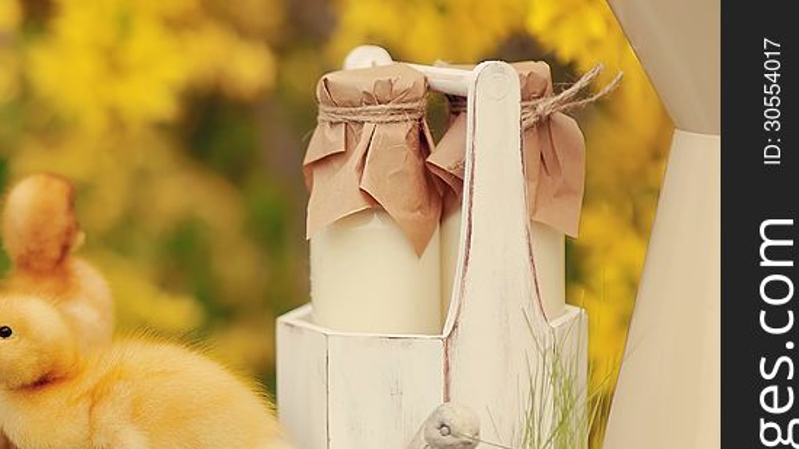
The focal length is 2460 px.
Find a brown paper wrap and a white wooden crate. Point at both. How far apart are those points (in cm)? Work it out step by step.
Brown paper wrap: pixel (372, 151), depth ≈ 104.3 cm
White wooden crate: pixel (429, 371), depth ≈ 103.3 cm
Difference across the image ≈ 9.6 cm
Depth difference = 104.3 − 103.3 = 1.0 cm
Straight-line distance = √(difference across the image² + depth difference²) = √(9.6² + 1.0²) = 9.7 cm
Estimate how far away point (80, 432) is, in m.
1.02
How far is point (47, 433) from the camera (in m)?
1.02
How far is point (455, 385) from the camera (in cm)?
103.1
